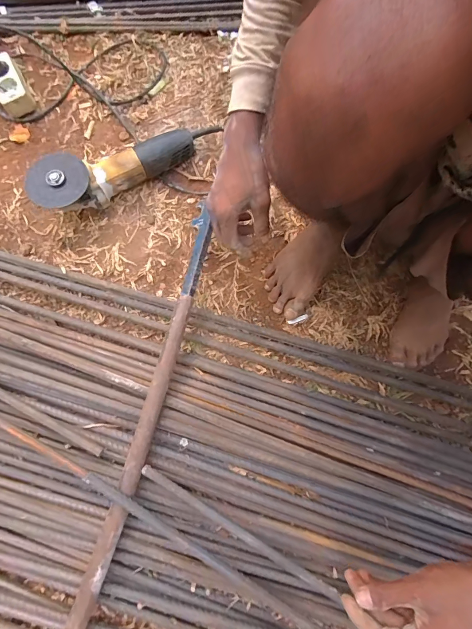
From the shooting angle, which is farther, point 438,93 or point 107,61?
point 107,61

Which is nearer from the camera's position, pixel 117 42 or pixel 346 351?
pixel 346 351

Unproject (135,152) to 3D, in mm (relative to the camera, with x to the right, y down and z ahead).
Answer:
(-178, -288, 616)

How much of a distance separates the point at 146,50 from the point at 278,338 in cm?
65.6

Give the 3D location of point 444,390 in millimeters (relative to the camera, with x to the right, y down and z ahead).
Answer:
(341, 124, 567)

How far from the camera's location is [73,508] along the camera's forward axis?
499mm

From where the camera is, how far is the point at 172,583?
0.483m

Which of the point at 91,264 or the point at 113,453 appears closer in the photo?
the point at 113,453

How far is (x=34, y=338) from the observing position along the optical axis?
545 mm

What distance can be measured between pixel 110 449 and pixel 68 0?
0.879 meters

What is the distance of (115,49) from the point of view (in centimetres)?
72.0

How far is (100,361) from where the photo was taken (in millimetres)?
548

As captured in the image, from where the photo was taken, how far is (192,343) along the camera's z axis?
1.904ft

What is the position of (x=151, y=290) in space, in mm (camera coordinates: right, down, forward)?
(-148, -42, 609)

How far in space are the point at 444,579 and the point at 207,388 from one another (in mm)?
348

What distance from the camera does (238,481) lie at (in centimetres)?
50.5

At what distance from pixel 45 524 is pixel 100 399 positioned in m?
0.181

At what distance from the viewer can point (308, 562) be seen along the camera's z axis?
19.64 inches

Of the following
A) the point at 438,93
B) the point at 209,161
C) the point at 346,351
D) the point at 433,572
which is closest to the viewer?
the point at 438,93

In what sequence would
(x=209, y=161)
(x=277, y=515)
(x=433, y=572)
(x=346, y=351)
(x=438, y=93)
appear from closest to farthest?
(x=438, y=93)
(x=433, y=572)
(x=277, y=515)
(x=346, y=351)
(x=209, y=161)

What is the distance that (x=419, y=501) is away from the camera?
0.486m

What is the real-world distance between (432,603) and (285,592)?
220 mm

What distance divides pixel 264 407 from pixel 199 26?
2.605ft
